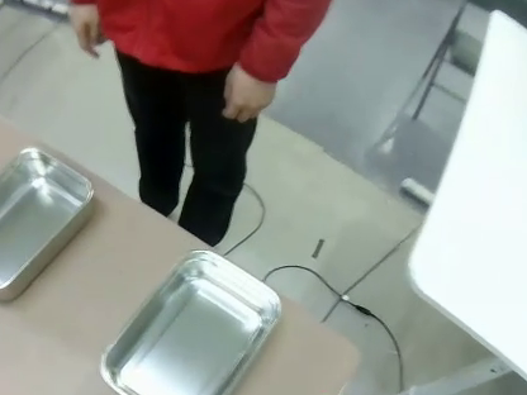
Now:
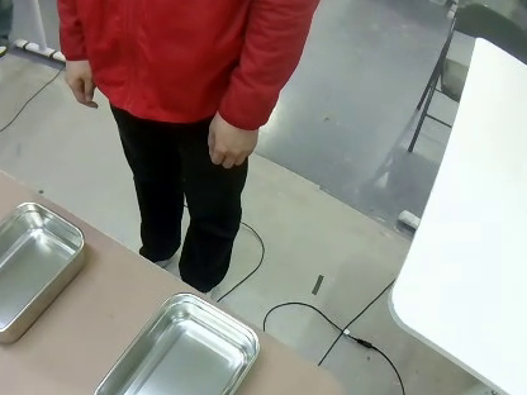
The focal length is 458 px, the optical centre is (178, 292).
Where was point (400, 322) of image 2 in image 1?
[420, 292]
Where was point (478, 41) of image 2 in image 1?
[495, 14]
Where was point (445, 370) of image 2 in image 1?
[443, 341]
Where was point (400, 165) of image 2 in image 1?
[405, 132]
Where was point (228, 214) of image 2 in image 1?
[234, 172]
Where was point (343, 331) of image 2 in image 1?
[342, 296]
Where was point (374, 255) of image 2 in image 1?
[376, 221]
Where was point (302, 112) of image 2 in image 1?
[306, 73]
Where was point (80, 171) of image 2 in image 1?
[77, 124]
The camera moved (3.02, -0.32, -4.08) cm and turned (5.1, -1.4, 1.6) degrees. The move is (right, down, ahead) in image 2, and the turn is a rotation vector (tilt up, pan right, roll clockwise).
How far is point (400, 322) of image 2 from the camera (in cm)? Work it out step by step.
Match in image 1: (420, 292)
Lens distortion: too large to triangulate
Depth by eye ≈ 60.4 cm
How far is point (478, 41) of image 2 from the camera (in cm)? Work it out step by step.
Match in image 1: (495, 14)
Lens distortion: too large to triangulate
Depth by eye ≈ 104.2 cm
